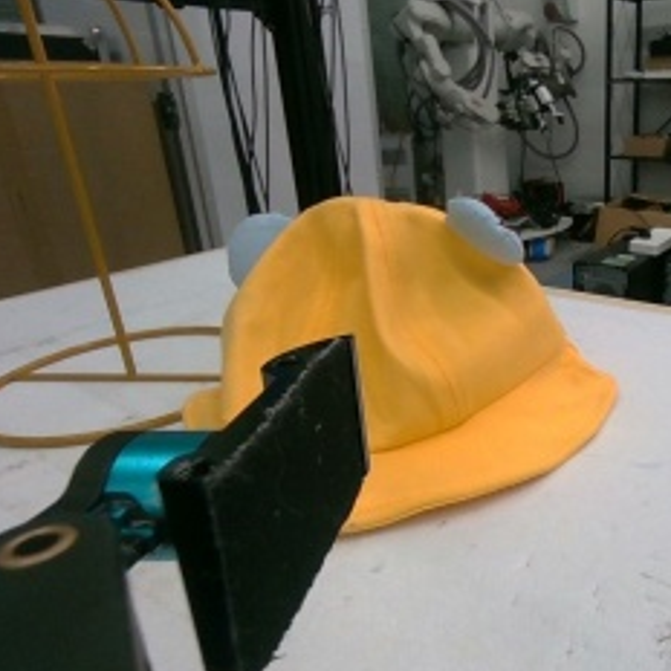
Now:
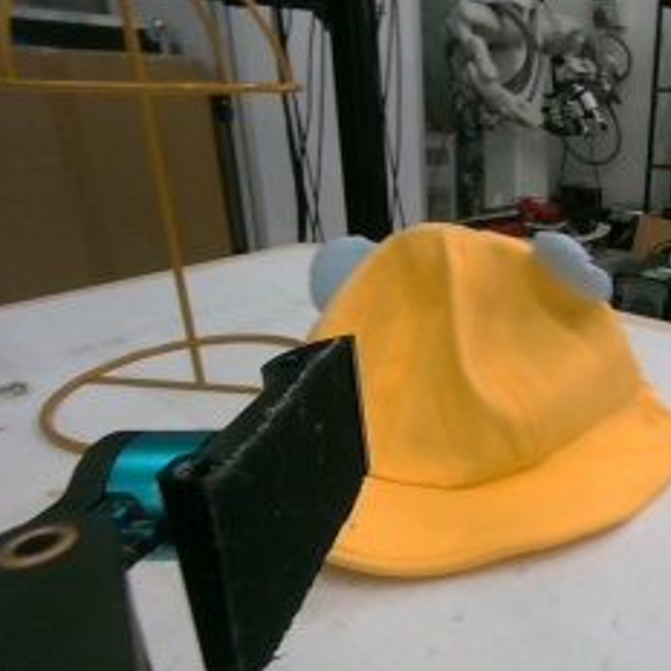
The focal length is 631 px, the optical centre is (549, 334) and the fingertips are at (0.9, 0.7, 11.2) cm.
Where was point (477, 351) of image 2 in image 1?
[395, 317]
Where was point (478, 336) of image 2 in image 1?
[395, 304]
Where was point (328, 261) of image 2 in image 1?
[244, 238]
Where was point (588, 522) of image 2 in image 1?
[509, 475]
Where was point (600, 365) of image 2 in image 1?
[520, 327]
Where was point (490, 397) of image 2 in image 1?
[408, 362]
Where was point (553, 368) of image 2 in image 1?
[473, 332]
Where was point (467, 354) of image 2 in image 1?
[383, 321]
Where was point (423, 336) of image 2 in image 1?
[343, 307]
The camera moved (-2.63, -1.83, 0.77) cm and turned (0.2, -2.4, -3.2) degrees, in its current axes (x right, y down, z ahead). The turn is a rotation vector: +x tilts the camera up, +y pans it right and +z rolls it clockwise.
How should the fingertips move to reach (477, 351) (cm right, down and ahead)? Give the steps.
Same point in image 1: (395, 317)
Lens distortion: small
With the camera's turn undone = (395, 317) rotated by (-0.2, 2.4, 3.2) degrees = (424, 312)
Disparity in x = 424 - 477 = -53 px
Pixels from centre = 424 - 549 = -125 px
Depth = (focal length · move right - pixels from centre · move ahead) / disparity = (631 · (-2.63) - (-125) · 0.77) / (-53) = (-1659.53 - (-96.25)) / (-53) = -1563.28 / (-53) = 29.5 cm
Right of the camera = (x - centre x) · depth / focal length = (477 - 549) · 29.5 / 631 = -3.4 cm
Down from the camera = (y - centre y) · depth / focal length = (351 - 334) · 29.5 / 631 = 0.8 cm
Offset = (right, down, depth) - fingertips = (-3.4, 0.8, 29.5) - (0.9, 0.7, 11.2) = (-4.3, 0.1, 18.3) cm
Between the fingers? no
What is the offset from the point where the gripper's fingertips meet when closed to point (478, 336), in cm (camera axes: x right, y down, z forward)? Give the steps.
Same point in image 1: (395, 304)
Lens distortion: small
With the camera's turn undone = (395, 304) rotated by (-0.2, 2.4, 3.2) degrees = (425, 299)
Disparity in x = 425 - 478 = -53 px
Pixels from centre = 425 - 549 = -124 px
Depth = (focal length · move right - pixels from centre · move ahead) / disparity = (631 · (-2.63) - (-124) · 0.77) / (-53) = (-1659.53 - (-95.48)) / (-53) = -1564.05 / (-53) = 29.5 cm
Right of the camera = (x - centre x) · depth / focal length = (478 - 549) · 29.5 / 631 = -3.3 cm
Down from the camera = (y - centre y) · depth / focal length = (336 - 334) · 29.5 / 631 = 0.1 cm
Offset = (right, down, depth) - fingertips = (-3.3, 0.1, 29.5) - (0.9, 0.7, 11.2) = (-4.2, -0.6, 18.3) cm
Between the fingers? no
